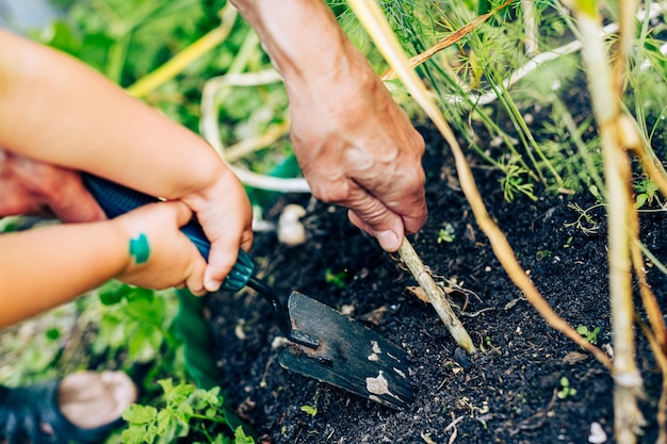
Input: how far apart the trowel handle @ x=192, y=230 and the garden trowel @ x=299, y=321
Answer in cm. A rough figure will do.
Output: 10 centimetres
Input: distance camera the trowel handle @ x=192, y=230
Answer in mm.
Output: 530 millimetres
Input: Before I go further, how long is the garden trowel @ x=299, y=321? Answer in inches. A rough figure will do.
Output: 11 inches
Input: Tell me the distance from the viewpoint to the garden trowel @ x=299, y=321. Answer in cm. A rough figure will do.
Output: 57 centimetres
